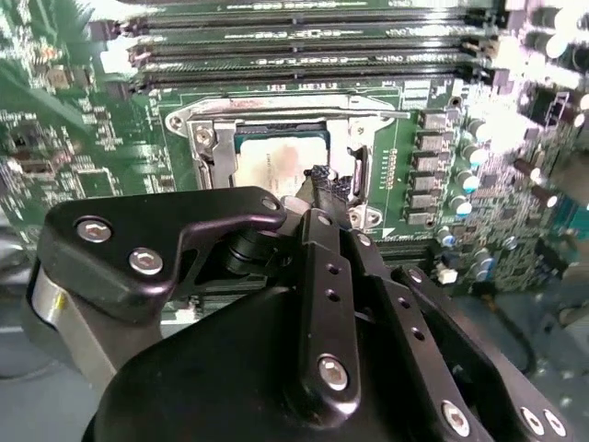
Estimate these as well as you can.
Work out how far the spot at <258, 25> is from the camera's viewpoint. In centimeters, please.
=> Its depth is about 14.1 cm.
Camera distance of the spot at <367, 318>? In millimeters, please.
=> Maybe 94 mm.
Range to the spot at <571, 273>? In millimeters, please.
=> Roughly 191 mm from the viewpoint.
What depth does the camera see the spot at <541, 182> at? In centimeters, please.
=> It's about 18.8 cm away.
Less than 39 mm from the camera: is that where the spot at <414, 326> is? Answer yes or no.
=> no
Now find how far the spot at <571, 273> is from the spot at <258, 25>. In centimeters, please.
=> ~19.8 cm
